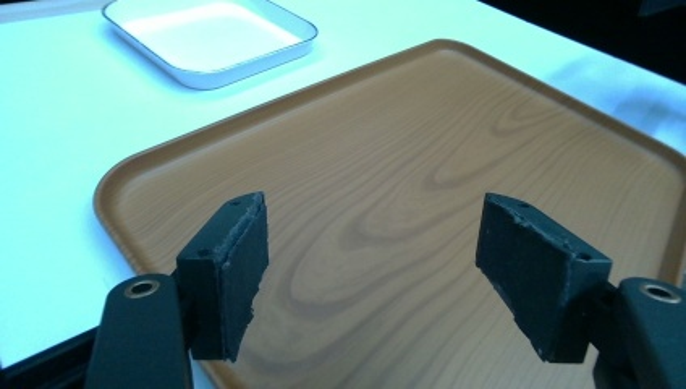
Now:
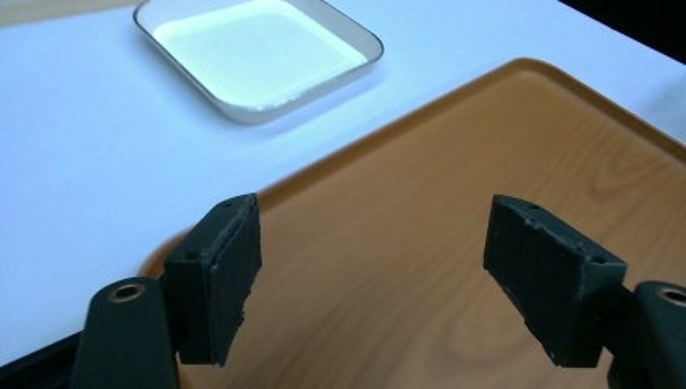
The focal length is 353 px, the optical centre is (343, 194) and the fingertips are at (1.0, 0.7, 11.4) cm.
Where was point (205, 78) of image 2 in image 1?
[163, 53]
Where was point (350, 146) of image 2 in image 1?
[283, 97]
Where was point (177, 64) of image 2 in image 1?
[138, 43]
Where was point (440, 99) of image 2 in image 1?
[366, 66]
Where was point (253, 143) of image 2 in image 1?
[204, 101]
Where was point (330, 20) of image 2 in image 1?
[274, 15]
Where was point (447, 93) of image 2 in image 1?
[372, 62]
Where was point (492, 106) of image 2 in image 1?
[413, 74]
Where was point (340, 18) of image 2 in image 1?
[283, 13]
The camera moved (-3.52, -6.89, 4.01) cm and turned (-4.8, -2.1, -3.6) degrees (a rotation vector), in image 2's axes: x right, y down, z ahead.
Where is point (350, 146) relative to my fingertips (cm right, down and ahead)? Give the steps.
In image 1: (283, 97)
Lens distortion: small
Corrected for the turn = (283, 97) rotated by (4.8, 2.1, 3.6) degrees = (302, 62)
Disparity in y = 62 - 146 = -84 px
Pixels from centre = 62 - 194 = -132 px
Depth = (focal length × move down - pixels from centre × move ahead) / disparity = (353 × (-6.89) - (-132) × 4.01) / (-84) = (-2432.17 - (-529.32)) / (-84) = -1902.85 / (-84) = 22.7 cm
Right of the camera = (x - centre x) × depth / focal length = (350 - 343) × 22.7 / 353 = 0.5 cm
Down from the camera = (y - centre y) × depth / focal length = (146 - 194) × 22.7 / 353 = -3.1 cm
From the fingertips = (right, down, depth) - fingertips = (0.5, -3.1, 22.7) - (1.0, 0.7, 11.4) = (-0.5, -3.8, 11.3) cm
Between the fingers? no
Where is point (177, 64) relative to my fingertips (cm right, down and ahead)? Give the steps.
In image 1: (138, 43)
Lens distortion: small
Corrected for the turn = (138, 43) rotated by (4.8, 2.1, 3.6) degrees = (158, -3)
Disparity in y = -3 - 64 = -67 px
Pixels from centre = -3 - 194 = -197 px
Depth = (focal length × move down - pixels from centre × move ahead) / disparity = (353 × (-6.89) - (-197) × 4.01) / (-67) = (-2432.17 - (-789.97)) / (-67) = -1642.2 / (-67) = 24.5 cm
Right of the camera ≈ -11.7 cm
Down from the camera ≈ -9.2 cm
From the fingertips = (right, down, depth) - fingertips = (-11.7, -9.2, 24.5) - (1.0, 0.7, 11.4) = (-12.7, -9.9, 13.1) cm
Between the fingers? no
